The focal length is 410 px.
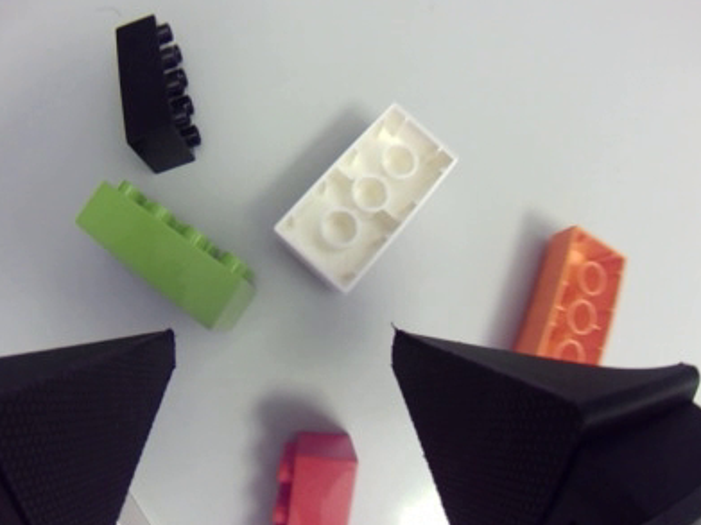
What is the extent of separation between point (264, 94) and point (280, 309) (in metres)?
0.09

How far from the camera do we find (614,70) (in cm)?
18.9

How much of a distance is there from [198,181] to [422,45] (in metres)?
0.12

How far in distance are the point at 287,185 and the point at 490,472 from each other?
125mm

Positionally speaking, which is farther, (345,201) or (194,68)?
(194,68)

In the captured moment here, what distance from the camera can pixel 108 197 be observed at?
0.391 ft

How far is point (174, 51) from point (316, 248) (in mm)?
100

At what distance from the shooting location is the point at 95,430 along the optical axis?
0.208 feet

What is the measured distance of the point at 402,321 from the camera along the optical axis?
0.15 m

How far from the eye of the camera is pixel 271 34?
6.72 inches

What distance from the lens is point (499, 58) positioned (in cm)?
18.0

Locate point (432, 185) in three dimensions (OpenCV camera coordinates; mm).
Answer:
(29, -27, 140)

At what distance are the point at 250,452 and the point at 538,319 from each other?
0.12m

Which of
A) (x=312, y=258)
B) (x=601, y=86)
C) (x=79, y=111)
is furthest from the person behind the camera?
(x=601, y=86)

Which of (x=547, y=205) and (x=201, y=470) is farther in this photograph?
(x=547, y=205)

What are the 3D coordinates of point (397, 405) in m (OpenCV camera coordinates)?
(0.019, 0.054, 0.147)

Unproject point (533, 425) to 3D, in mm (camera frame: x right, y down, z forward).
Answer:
(31, 27, 60)

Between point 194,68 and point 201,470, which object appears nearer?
point 201,470

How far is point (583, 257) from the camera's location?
0.15m

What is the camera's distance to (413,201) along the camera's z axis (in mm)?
140

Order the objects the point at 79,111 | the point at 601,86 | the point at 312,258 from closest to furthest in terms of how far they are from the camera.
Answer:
the point at 312,258
the point at 79,111
the point at 601,86

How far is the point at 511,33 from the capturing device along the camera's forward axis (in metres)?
0.18

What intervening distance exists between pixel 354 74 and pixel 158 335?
137 millimetres
